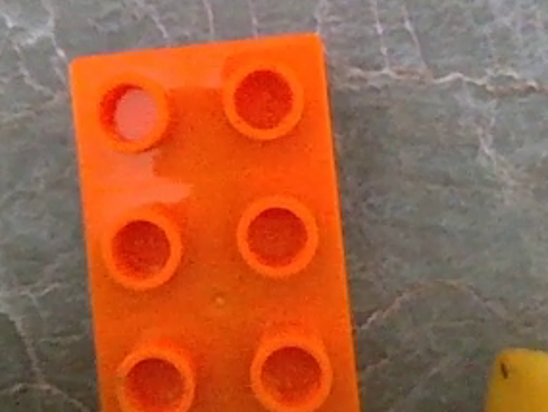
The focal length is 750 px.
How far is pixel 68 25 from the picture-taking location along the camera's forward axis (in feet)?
0.328

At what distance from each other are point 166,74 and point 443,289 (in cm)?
4.7

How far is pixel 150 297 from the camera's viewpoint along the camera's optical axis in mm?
89

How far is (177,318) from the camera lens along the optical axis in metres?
0.089

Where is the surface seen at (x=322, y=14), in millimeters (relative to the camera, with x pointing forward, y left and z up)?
(100, -6, 26)

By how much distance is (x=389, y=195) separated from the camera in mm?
102

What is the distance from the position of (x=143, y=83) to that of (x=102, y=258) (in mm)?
21

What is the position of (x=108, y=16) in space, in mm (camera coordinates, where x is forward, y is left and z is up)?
(100, 23, 26)

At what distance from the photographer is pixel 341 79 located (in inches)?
3.97

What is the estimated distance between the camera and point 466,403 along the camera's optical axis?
0.345ft

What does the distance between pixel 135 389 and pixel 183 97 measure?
34 mm

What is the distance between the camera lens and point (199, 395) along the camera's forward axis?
3.57 inches

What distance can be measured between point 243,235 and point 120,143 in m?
0.017

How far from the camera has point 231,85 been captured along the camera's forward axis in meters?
0.084
